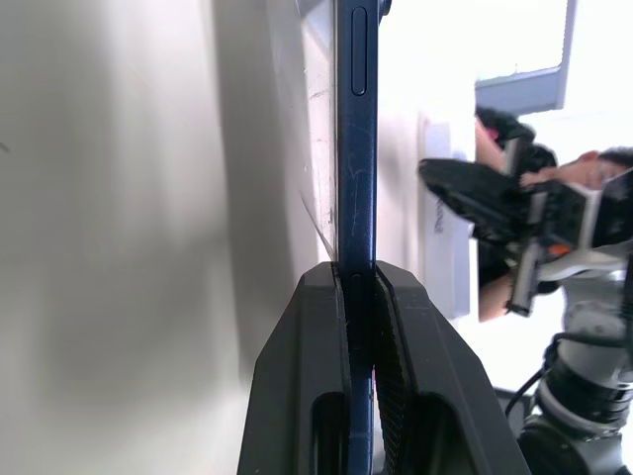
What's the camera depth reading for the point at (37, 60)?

That's 7.8 centimetres.

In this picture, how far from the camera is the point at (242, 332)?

Depth: 12.7 centimetres.

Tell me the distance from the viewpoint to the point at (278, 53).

It's roughly 14.6 centimetres from the lens.

